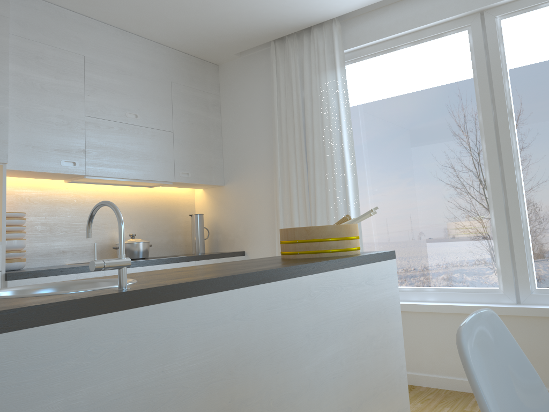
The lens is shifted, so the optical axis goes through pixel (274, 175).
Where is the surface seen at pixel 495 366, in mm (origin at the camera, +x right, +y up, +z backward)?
(372, -319, -797)

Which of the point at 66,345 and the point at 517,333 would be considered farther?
the point at 517,333

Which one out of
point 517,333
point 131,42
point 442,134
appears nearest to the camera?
point 517,333

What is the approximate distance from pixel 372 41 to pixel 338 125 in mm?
675

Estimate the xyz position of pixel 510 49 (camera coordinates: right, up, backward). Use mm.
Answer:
(1538, 826, -3090)

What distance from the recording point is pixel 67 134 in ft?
10.4

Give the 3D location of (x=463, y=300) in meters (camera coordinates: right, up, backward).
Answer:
(1.24, -0.82, -3.13)

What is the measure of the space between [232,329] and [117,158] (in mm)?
2445

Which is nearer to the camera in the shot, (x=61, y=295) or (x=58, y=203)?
(x=61, y=295)

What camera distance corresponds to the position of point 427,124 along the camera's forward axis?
338cm

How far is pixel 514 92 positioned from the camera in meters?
3.06

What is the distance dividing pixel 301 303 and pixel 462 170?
2060 mm

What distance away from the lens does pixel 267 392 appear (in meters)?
1.39

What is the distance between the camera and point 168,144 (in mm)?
3875

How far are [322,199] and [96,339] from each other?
2748 mm

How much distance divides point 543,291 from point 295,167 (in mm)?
1907

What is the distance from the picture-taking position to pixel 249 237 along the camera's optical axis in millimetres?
4147

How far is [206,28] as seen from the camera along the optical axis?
371 cm

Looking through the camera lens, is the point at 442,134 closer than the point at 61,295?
No

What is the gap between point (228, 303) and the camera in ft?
4.29

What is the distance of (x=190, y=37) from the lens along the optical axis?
12.7 ft

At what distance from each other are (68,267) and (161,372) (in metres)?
2.01

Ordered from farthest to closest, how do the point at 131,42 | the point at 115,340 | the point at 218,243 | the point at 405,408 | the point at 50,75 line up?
the point at 218,243
the point at 131,42
the point at 50,75
the point at 405,408
the point at 115,340
